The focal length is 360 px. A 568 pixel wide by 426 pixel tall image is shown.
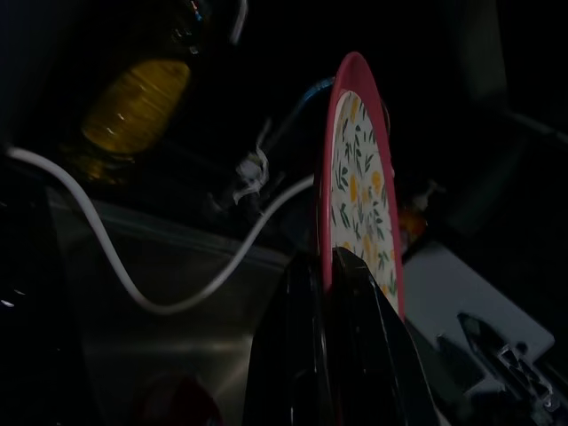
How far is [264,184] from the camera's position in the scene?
20.89 inches

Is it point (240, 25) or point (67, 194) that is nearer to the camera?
point (240, 25)

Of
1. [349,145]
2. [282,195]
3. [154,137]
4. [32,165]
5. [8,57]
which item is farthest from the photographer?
[282,195]

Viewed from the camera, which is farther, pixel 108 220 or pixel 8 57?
pixel 108 220

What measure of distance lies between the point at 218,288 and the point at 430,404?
0.521 meters

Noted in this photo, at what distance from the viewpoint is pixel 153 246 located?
445 millimetres

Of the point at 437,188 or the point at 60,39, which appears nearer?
the point at 60,39

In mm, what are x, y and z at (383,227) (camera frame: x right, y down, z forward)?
(62, 10, 235)

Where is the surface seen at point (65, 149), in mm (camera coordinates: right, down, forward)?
(-234, -66, 378)

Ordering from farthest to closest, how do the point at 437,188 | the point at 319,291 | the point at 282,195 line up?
the point at 437,188
the point at 282,195
the point at 319,291

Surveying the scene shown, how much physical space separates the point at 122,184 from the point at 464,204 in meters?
0.785

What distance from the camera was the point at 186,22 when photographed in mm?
361

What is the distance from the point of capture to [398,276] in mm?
259

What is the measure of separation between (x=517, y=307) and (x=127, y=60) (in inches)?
33.91

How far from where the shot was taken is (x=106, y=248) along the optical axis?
0.372 meters

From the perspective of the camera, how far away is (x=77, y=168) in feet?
1.263

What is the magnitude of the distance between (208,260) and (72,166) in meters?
0.214

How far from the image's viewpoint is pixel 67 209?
353 millimetres

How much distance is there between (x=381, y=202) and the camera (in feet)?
0.756

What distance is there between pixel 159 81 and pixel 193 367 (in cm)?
41.9

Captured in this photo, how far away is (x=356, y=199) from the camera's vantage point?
19.0 centimetres

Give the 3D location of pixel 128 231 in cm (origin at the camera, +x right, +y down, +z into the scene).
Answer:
(-18.2, 2.2, 41.2)

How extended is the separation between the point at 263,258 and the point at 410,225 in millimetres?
311
